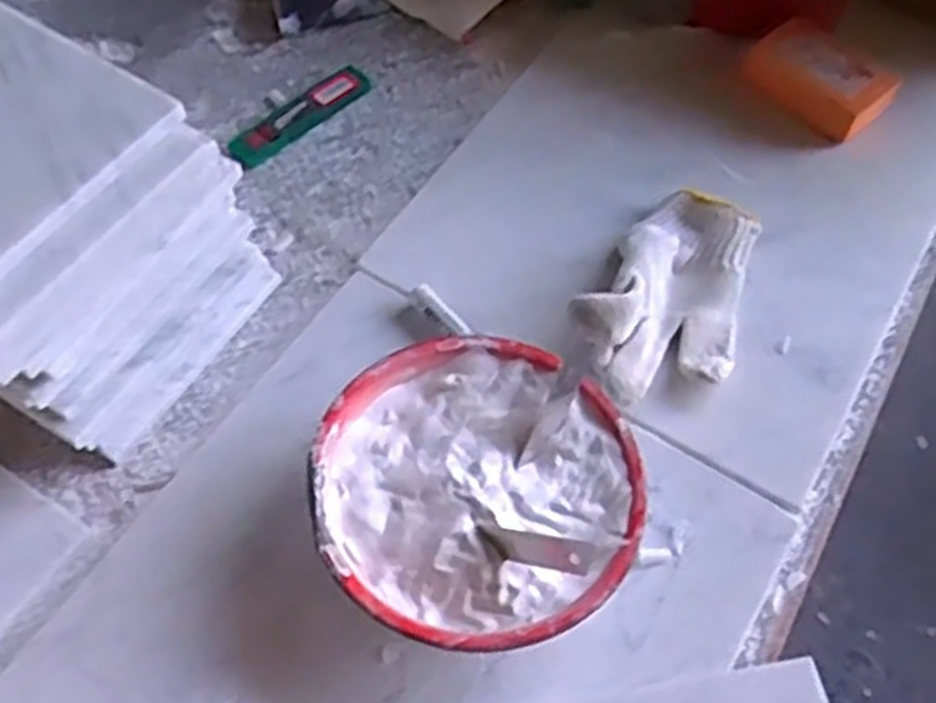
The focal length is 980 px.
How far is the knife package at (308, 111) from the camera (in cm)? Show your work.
Edges: (234, 159), (362, 73)
True size ≈ 11.2 cm
Size in the image = √((362 - 234)² + (159 - 73)²) = 154 px
Distance from the camera = focal length · true size / size in the image = 980 · 11.2 / 154 = 71.3 cm
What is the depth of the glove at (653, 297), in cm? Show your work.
Edges: (686, 189), (686, 375)
True size ≈ 11.3 cm
Size in the image = 375 - 189 = 186 px
Distance from the camera = focal length · true size / size in the image = 980 · 11.3 / 186 = 59.5 cm
